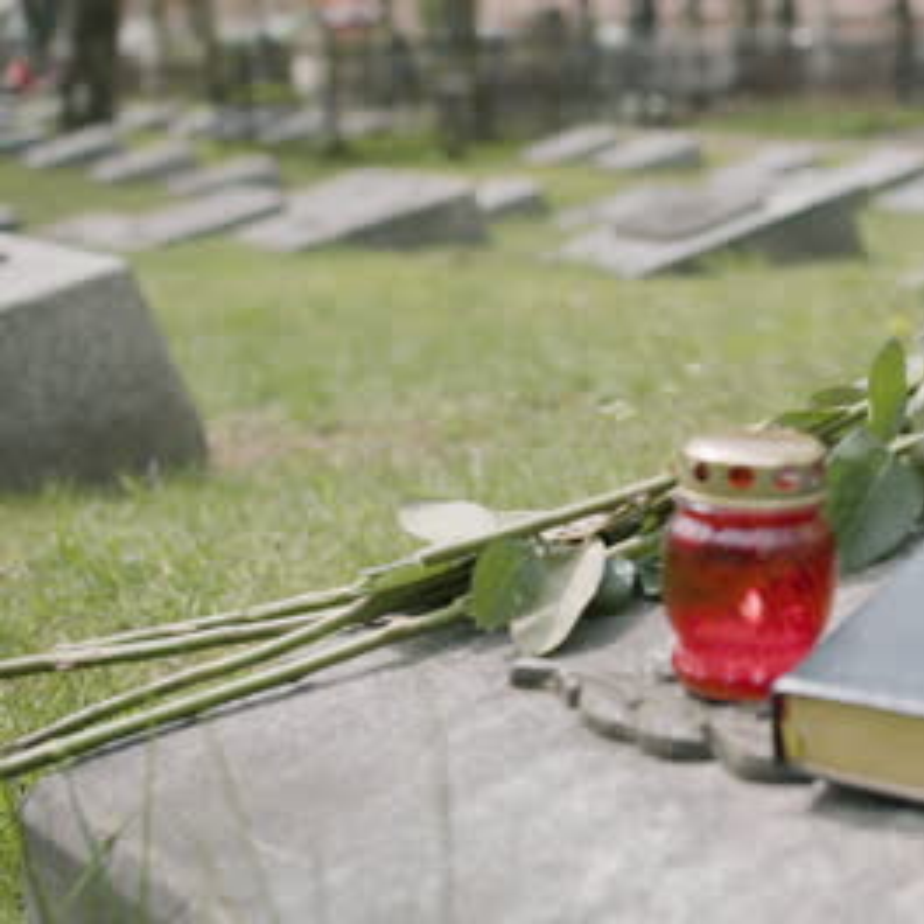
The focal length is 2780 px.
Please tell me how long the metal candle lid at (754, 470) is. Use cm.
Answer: 6.0
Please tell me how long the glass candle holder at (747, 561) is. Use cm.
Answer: 11.4
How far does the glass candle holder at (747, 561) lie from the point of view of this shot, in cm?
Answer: 118.5
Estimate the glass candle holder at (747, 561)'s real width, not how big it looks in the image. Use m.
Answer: 0.072
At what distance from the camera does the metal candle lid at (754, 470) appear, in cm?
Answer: 116.0
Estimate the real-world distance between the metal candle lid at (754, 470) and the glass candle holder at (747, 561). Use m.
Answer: 0.046
